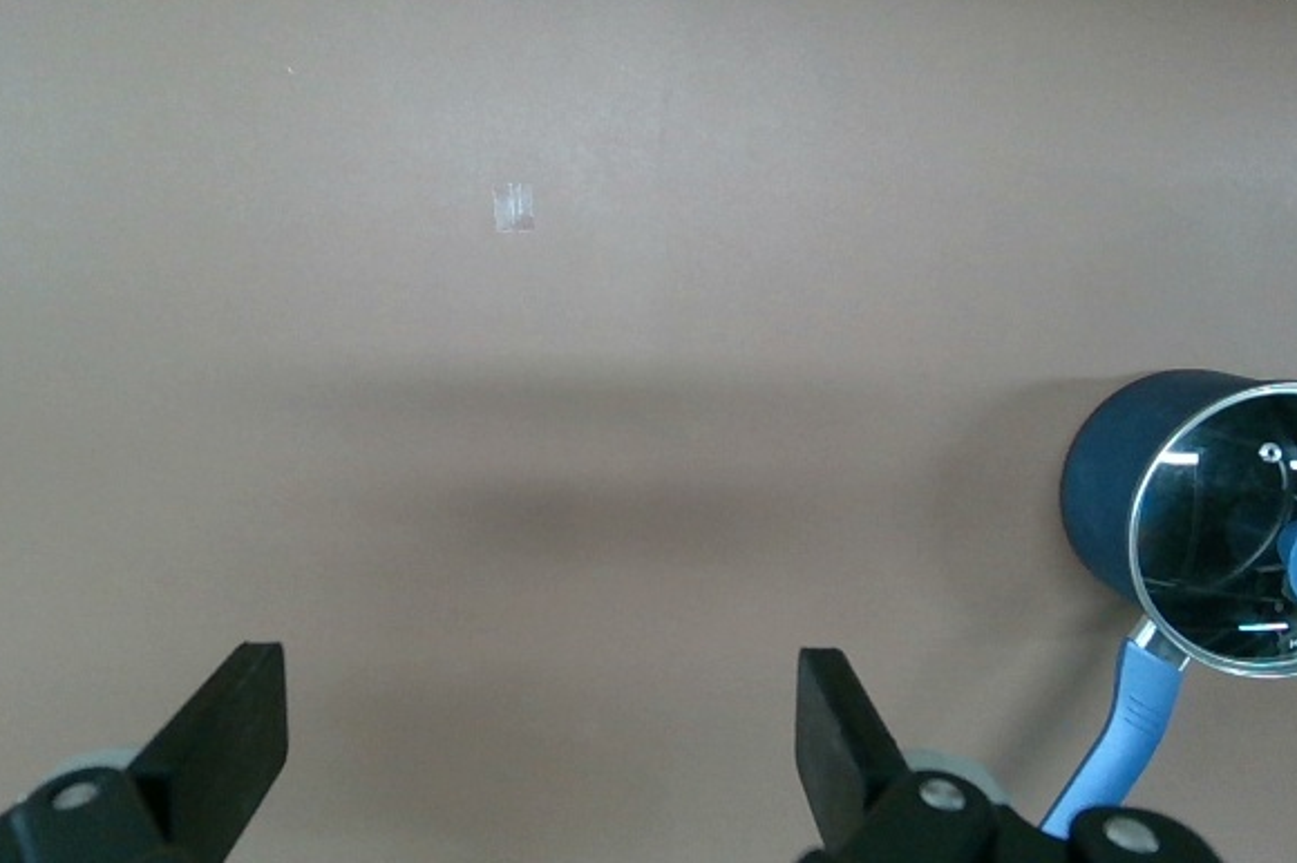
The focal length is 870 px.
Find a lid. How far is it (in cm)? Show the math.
Pixel: (1222, 499)
Edges: (1218, 403), (1218, 667)
Span in the image = 667 - 403 = 264 px
Actual span ≈ 15.3 cm
Distance = focal length · actual span / span in the image = 870 · 15.3 / 264 = 50.4 cm
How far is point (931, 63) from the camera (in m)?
0.533
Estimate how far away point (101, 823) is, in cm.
9.9
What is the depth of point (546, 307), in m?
0.547
